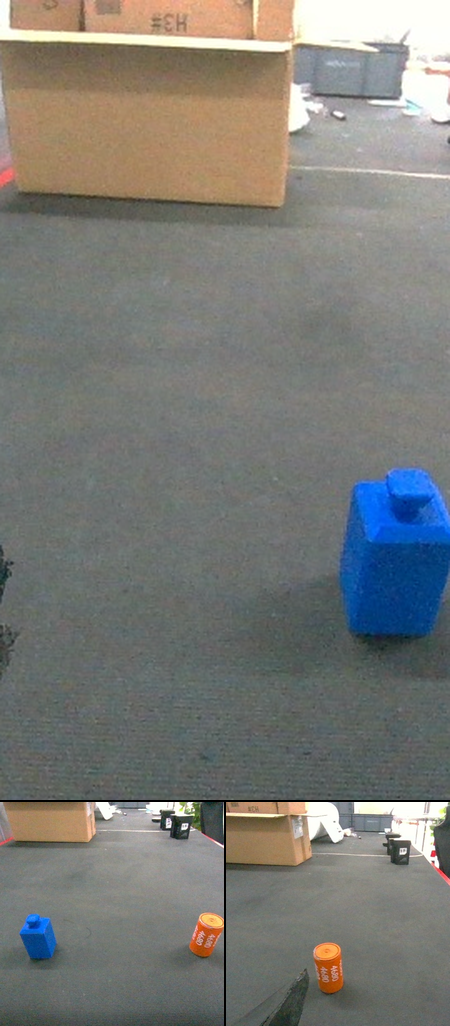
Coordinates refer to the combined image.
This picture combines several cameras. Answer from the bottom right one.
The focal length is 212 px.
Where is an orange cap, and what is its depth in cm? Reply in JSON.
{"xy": [328, 967], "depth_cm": 34.2}
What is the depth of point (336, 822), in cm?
190.8
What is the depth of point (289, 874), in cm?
101.2
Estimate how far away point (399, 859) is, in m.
1.19
